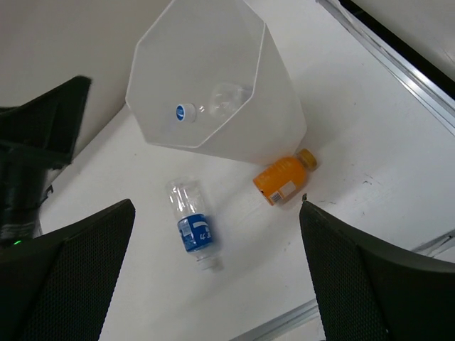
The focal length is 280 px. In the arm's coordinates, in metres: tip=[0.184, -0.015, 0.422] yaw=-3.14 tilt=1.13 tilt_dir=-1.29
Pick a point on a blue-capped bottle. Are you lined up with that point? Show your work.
Blue-capped bottle: pixel (186, 111)
Where the gripper would land if lowered straight down: (339, 216)
Gap right in the image ≈ -0.211 m
Gap up in the image ≈ 0.175 m
Image right, in the arm's axes = (cos(yaw), sin(yaw)) = (cos(-3.14), sin(-3.14)) = (-1.000, -0.002)
Image up, in the arm's axes = (-sin(yaw), cos(yaw)) = (0.002, -1.000)
Move = gap right × image right + gap up × image up = -0.211 × (-1.000, -0.002) + 0.175 × (0.002, -1.000) = (0.211, -0.175) m
Goal = tip + move = (0.184, -0.015) + (0.211, -0.175) = (0.395, -0.190) m
Length of the move = √(0.211² + (-0.175)²) = 0.274 m
Lined up (within 0.02 m)? 0.274 ≥ 0.02, so no
